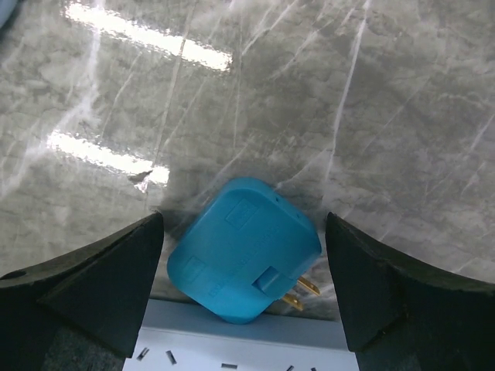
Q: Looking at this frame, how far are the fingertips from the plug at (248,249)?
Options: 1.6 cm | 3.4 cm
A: 1.6 cm
